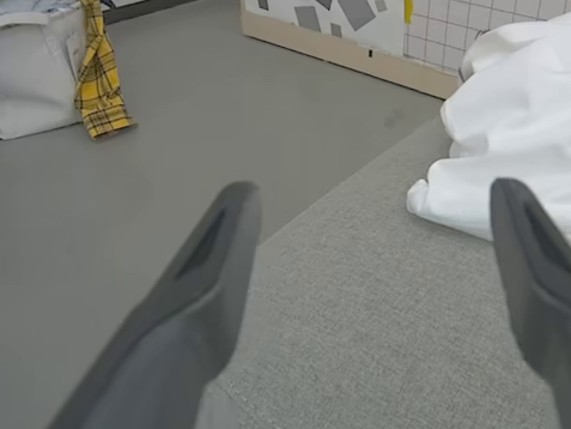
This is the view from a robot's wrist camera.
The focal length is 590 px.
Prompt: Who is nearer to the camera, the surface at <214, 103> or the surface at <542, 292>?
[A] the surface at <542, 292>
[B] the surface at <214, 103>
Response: A

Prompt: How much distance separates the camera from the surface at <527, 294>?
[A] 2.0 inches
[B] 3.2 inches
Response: B

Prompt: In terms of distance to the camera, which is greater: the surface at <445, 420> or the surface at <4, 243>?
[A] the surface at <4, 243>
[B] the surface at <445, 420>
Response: A

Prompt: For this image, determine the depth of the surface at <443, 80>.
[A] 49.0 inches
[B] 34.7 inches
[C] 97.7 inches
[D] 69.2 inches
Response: A

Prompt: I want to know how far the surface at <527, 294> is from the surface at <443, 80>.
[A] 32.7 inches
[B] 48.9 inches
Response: B

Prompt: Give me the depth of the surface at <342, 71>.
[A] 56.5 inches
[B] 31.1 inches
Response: A

